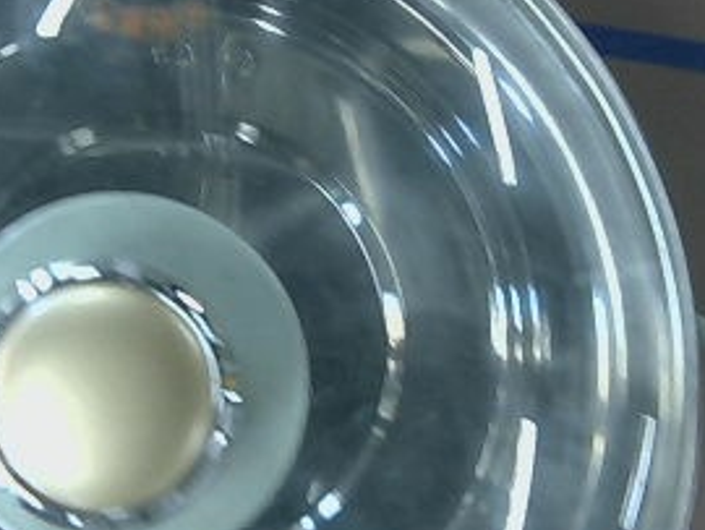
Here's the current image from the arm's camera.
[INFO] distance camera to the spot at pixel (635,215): 27.2 cm
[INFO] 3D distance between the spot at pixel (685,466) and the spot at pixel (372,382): 9.0 cm
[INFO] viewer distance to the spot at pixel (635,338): 27.6 cm
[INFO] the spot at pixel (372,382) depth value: 32.8 cm
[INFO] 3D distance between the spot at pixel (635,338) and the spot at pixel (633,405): 1.6 cm
